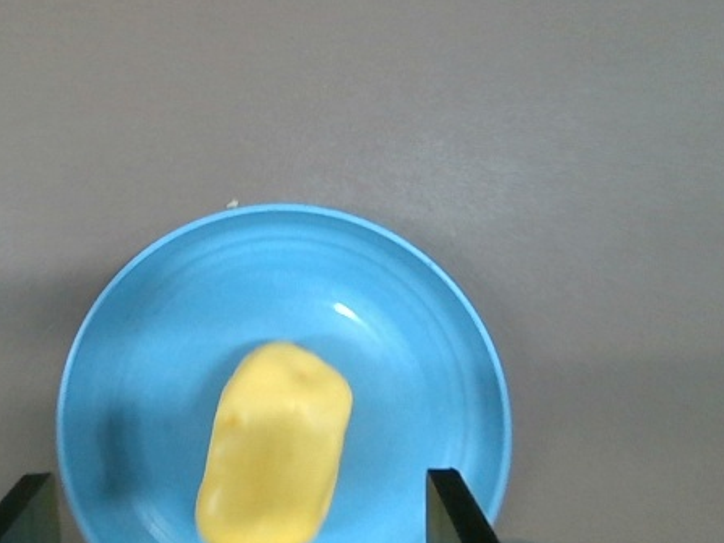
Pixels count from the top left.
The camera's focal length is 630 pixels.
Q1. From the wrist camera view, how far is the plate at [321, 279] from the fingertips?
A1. The gap is 136 mm.

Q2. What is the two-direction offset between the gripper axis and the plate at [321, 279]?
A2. It's 29 mm to the right and 36 mm up.

